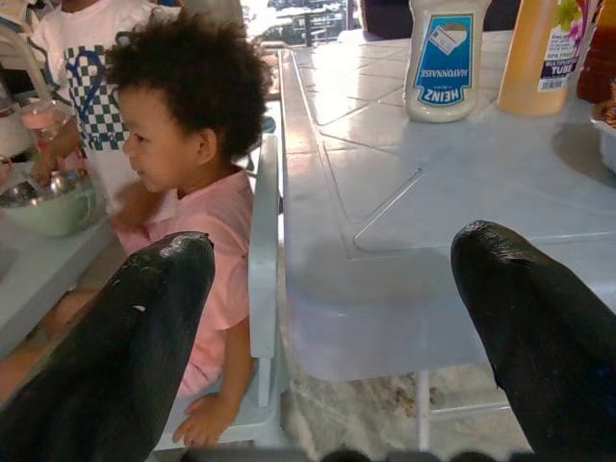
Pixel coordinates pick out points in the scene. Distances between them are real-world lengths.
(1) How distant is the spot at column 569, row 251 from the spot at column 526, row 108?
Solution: The Euclidean distance from the spot at column 526, row 108 to the spot at column 569, row 251 measures 20.8 centimeters.
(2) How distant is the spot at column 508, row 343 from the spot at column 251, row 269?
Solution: The Euclidean distance from the spot at column 251, row 269 to the spot at column 508, row 343 measures 31.9 centimeters.
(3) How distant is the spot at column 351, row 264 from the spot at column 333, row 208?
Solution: The Euclidean distance from the spot at column 333, row 208 to the spot at column 351, row 264 measures 5.1 centimeters.
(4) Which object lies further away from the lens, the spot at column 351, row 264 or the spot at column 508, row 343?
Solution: In terms of distance to the camera, between the spot at column 351, row 264 and the spot at column 508, row 343 the larger belongs to the spot at column 351, row 264.
